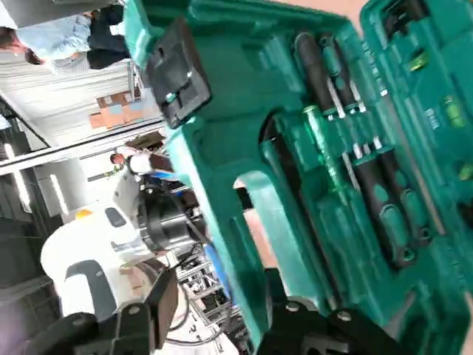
1. What does the arm have to do, in the gripper's frame, to bring its fingertips to the dark latch in millimetres? Roughly is fine.
21 left, then 110 up, then 0 forward
